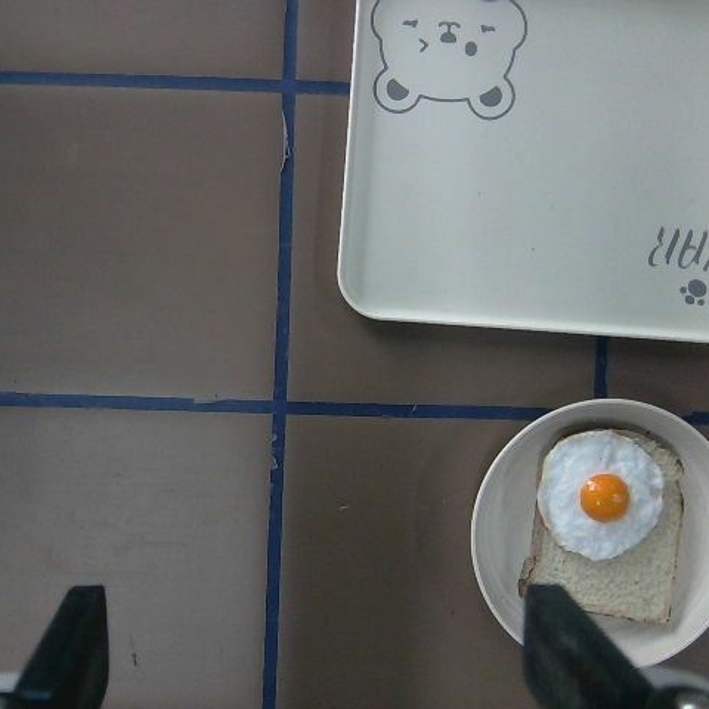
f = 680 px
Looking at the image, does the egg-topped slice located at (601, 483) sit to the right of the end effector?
yes

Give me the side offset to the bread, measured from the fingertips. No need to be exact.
right 26 centimeters

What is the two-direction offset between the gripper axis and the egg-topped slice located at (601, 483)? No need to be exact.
right 23 centimeters and down 7 centimeters

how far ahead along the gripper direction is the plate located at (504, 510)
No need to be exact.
approximately 34 centimeters

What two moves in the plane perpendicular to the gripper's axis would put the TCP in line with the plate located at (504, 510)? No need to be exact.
right 17 centimeters and down 9 centimeters

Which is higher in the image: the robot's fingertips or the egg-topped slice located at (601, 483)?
the egg-topped slice located at (601, 483)

